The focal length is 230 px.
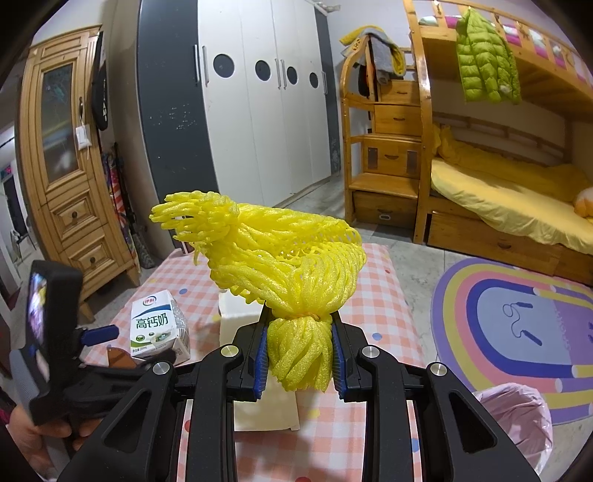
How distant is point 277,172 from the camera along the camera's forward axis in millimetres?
1662

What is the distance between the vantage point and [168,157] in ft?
2.99

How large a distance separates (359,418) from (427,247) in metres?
1.19

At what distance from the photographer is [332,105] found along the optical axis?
2.15 m

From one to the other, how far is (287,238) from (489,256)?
1336mm

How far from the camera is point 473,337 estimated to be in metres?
0.61

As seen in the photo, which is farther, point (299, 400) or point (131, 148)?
point (131, 148)

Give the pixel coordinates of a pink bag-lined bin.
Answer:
(519, 418)

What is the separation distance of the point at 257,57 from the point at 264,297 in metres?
1.75

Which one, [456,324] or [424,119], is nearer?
[456,324]

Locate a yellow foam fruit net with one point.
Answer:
[274, 252]

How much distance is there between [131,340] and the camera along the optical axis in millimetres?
197

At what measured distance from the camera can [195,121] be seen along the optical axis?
38.21 inches

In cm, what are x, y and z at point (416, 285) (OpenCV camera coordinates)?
(51.0, 14.4, 89.8)

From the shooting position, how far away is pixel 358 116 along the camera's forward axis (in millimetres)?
2238

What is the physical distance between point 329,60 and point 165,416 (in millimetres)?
2894

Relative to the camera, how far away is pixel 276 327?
0.10 metres

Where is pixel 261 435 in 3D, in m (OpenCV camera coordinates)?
(-0.033, 0.160, 0.150)

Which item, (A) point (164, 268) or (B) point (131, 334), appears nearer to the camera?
(B) point (131, 334)
